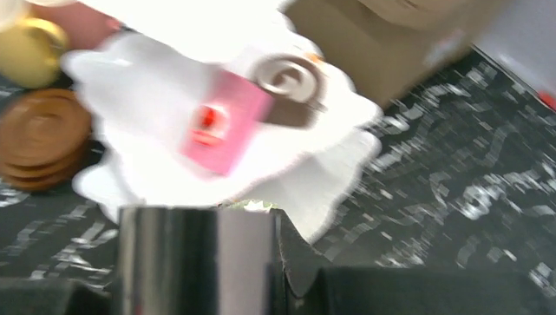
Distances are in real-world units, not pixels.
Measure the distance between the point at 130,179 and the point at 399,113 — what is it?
0.346 metres

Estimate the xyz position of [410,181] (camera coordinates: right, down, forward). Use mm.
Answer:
(150, 28, 431)

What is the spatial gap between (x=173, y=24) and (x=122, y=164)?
0.132 metres

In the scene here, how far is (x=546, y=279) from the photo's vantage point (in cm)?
37.6

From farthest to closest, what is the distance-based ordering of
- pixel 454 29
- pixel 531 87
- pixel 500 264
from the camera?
pixel 531 87
pixel 454 29
pixel 500 264

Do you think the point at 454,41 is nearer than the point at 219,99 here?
No

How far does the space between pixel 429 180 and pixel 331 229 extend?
13.0 centimetres

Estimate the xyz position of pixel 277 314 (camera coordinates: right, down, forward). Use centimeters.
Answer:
(0.0, 3.5, 8.2)

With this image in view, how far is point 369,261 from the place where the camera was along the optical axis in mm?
382

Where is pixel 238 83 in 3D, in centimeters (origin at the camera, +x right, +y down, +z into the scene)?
(-2.6, -4.9, 25.3)

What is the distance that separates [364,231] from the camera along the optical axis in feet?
1.310

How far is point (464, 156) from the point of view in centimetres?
45.0

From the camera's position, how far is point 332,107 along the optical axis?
305 millimetres

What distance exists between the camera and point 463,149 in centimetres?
45.5

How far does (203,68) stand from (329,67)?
10.5 centimetres

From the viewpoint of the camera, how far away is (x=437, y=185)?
429mm

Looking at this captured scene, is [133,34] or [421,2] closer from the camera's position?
[421,2]

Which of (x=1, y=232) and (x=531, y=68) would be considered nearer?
(x=1, y=232)

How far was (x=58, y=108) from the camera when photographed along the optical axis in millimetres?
435

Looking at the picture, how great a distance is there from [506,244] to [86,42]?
1.807 feet

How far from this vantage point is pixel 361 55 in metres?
0.427

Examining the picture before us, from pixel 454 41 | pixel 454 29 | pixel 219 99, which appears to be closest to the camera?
pixel 219 99

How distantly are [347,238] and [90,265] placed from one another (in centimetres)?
26.7
